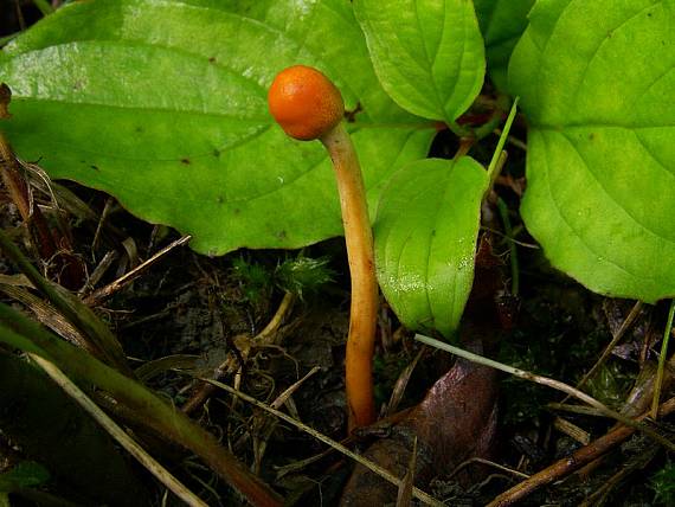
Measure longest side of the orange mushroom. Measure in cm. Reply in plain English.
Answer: It measures roughly 4.9 cm.
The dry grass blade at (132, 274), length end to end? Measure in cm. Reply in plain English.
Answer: 1.9 cm or so.
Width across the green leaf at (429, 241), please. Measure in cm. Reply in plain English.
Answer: About 1.4 cm across.
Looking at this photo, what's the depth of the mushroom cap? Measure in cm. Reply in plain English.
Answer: Close to 15.3 cm.
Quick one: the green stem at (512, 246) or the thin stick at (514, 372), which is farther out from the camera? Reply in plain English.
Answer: My answer is the green stem.
